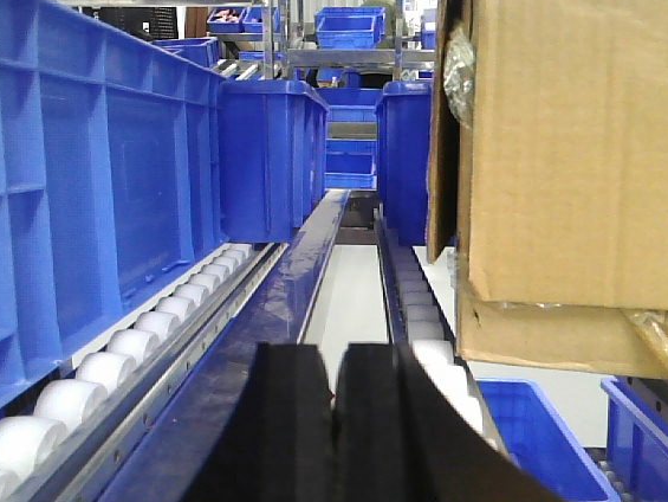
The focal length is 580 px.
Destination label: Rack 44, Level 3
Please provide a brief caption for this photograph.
Roller racking with blue bins and cardboard
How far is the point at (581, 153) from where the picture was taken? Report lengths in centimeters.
27.0cm
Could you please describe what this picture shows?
The picture shows a gripper's view along roller tracks, with blue plastic bins on the left and in the background and brown cardboard on the right.
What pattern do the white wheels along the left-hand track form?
A straight, evenly spaced row
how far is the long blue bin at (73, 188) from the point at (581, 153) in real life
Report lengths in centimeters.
24.4cm
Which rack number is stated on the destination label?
The destination label states rack 44.
